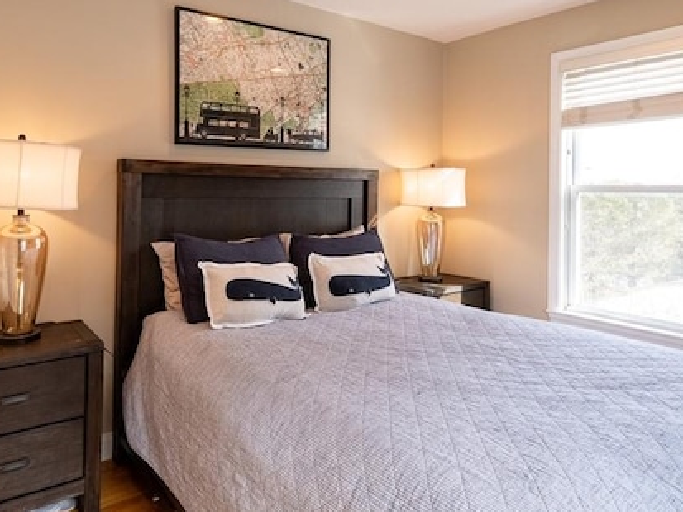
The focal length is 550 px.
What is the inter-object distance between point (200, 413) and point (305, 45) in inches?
85.7

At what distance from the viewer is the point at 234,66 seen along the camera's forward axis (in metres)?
2.86

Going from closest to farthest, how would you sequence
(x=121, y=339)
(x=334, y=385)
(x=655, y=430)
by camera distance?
(x=655, y=430), (x=334, y=385), (x=121, y=339)

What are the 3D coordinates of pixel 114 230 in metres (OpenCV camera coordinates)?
(-1.07, -0.13, 2.60)

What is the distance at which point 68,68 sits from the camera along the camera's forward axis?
2412mm

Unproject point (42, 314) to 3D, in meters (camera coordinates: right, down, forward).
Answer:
(-1.32, 0.25, 2.46)

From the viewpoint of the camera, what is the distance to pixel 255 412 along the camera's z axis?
5.36 feet

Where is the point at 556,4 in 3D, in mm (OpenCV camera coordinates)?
(1260, -1479, 3079)

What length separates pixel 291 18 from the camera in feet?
10.1

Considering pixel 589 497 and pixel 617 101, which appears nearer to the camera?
pixel 589 497

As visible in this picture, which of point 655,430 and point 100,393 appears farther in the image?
point 100,393

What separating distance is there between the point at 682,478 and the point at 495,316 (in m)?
1.38

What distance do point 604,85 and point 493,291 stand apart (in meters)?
1.48

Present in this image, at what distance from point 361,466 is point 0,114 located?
2.08 metres

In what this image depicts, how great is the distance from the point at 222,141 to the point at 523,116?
191 cm

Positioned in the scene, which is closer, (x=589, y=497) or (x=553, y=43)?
(x=589, y=497)

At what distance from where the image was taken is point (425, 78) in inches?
150

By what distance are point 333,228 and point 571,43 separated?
180 centimetres

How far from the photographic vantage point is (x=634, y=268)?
10.0 ft

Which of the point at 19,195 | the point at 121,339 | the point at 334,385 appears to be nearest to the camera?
the point at 334,385

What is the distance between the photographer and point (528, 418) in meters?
1.39

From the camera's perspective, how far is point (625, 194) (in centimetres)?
306

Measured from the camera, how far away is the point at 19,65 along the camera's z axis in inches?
90.5
